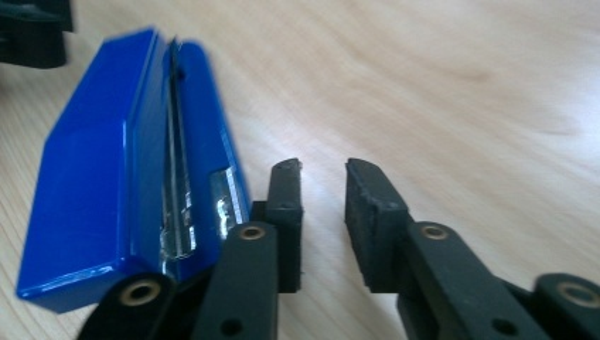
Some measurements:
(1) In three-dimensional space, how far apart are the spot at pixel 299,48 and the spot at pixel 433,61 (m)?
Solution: 0.068 metres
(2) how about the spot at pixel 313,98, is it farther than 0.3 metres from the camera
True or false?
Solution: False
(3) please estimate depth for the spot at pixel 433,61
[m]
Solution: 0.151 metres
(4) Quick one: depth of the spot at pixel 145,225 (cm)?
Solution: 6.9 centimetres
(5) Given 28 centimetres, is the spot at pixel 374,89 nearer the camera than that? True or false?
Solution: True
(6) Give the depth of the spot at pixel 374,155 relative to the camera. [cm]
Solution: 13.2 centimetres
